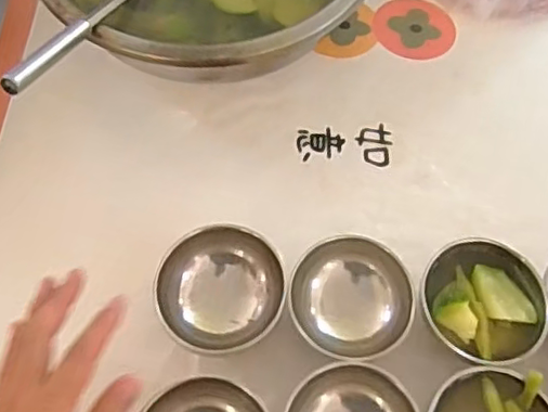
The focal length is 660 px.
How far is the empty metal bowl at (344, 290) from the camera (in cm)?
57.4
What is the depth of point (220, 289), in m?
0.537
